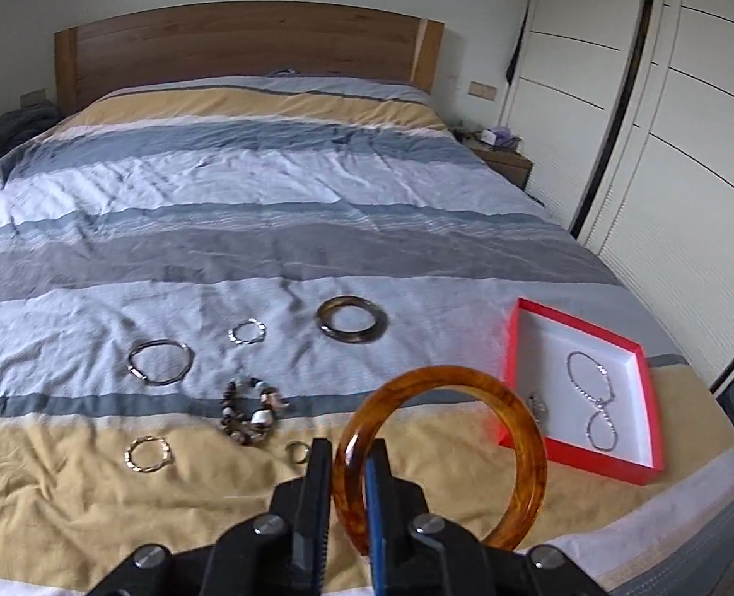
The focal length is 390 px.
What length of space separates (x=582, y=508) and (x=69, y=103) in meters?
2.245

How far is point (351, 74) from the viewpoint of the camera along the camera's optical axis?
161.8cm

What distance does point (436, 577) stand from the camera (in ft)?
0.193

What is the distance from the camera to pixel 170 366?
35.3 cm

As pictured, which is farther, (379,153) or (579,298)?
(379,153)

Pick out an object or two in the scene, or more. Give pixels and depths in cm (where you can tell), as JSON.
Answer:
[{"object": "glossy amber bangle", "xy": [512, 427]}, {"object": "striped bed", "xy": [203, 219], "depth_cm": 59.9}]

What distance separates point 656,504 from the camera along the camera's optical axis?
11.61 inches

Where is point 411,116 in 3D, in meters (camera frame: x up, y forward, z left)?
(0.724, 1.414, -0.179)

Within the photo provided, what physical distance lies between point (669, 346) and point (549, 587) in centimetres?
71.9

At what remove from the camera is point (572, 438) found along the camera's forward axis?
365 mm

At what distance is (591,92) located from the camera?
4.336ft

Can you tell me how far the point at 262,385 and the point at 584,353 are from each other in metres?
0.418

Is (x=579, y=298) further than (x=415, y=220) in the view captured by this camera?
No

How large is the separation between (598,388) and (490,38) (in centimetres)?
201.5

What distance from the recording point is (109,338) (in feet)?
1.182

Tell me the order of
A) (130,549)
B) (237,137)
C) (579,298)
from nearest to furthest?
(130,549)
(579,298)
(237,137)

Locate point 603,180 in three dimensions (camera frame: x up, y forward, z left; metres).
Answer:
(0.527, 1.364, -0.993)

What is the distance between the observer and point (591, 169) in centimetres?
141.2
